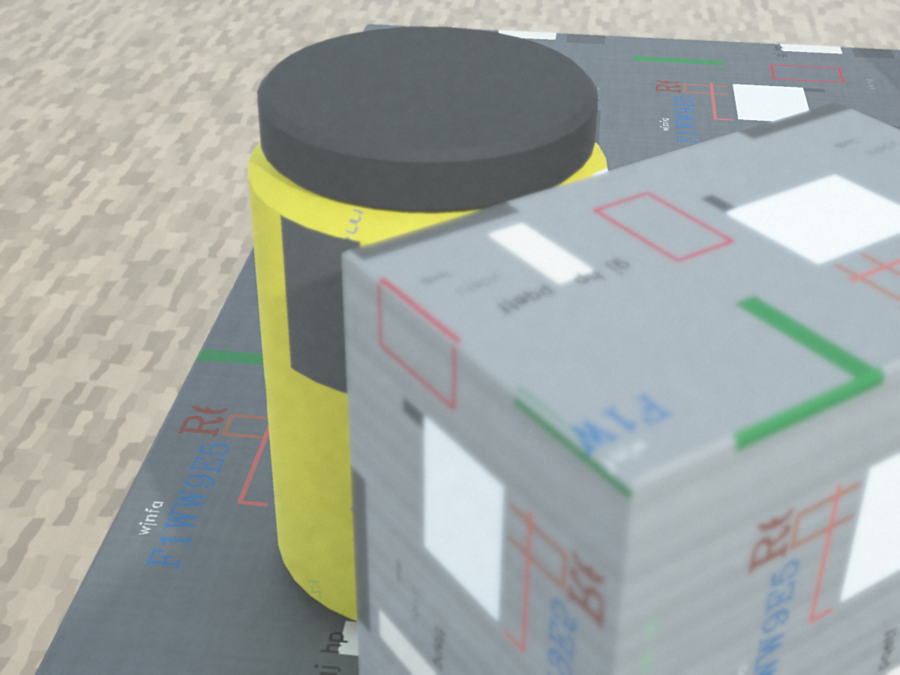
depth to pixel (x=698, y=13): 3618 mm
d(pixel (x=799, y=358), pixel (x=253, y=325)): 338 mm
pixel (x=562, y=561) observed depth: 154 mm
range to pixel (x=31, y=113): 3006 mm
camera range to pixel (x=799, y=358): 157 mm
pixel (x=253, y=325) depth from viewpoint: 476 mm
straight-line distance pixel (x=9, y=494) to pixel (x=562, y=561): 1840 mm
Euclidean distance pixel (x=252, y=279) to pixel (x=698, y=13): 3320 mm
